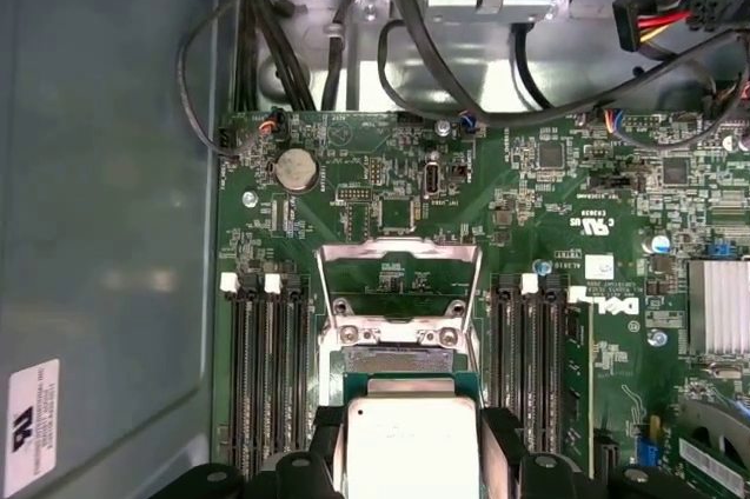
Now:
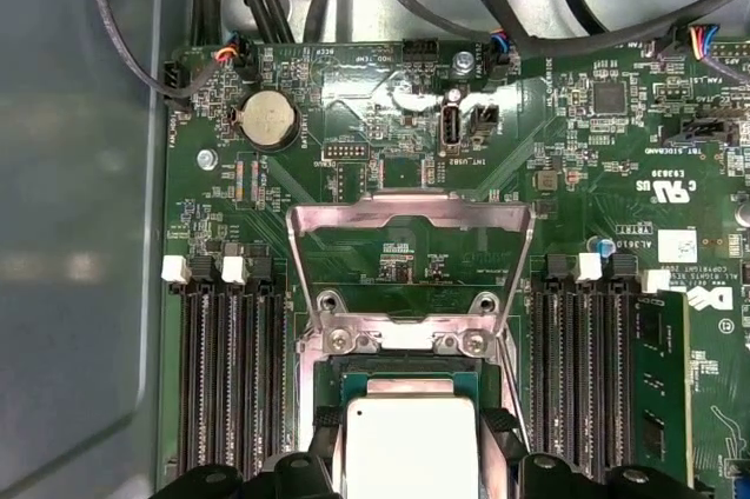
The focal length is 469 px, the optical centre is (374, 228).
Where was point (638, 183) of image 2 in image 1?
[571, 219]
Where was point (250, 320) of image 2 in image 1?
[282, 320]
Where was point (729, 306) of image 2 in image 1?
[636, 312]
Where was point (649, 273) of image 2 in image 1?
[571, 289]
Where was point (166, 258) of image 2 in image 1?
[223, 275]
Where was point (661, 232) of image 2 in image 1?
[587, 256]
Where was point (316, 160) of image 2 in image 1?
[331, 200]
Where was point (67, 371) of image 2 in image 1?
[162, 355]
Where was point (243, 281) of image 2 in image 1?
[279, 292]
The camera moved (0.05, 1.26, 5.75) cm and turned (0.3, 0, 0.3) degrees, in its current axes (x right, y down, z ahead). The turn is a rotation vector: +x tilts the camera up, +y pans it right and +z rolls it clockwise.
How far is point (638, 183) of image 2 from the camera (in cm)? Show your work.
Match in image 1: (571, 219)
Lens distortion: small
With the camera's turn undone = (571, 219) rotated by (-0.3, 0, -0.3) degrees = (571, 220)
Parallax in x = 571 - 638 = -67 px
Pixels from centre = 571 - 374 = 197 px
Depth = (focal length · move right - pixels from centre · move ahead) / parallax = (469 · 0.05 - 197 · 5.75) / (-67) = (23.45 - 1132.75) / (-67) = -1109.3 / (-67) = 16.6 cm
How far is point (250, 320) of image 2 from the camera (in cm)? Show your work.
Match in image 1: (282, 320)
Lens distortion: small
With the camera's turn undone = (282, 320) rotated by (-0.3, 0, -0.3) degrees = (282, 323)
Parallax in x = 282 - 250 = 32 px
Pixels from centre = 282 - 374 = -92 px
Depth = (focal length · move right - pixels from centre · move ahead) / parallax = (469 · 0.05 - (-92) · 5.75) / 32 = (23.45 - (-529)) / 32 = 552.45 / 32 = 17.3 cm
